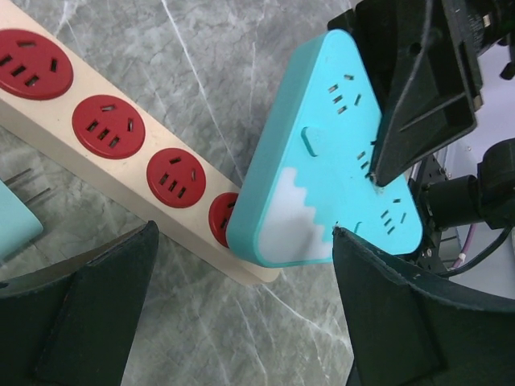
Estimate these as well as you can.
### left or right to line up w/ the beige power strip seen at (42, 122)?
left

### Estimate how far from the lens the beige power strip seen at (42, 122) is.
14.8 cm

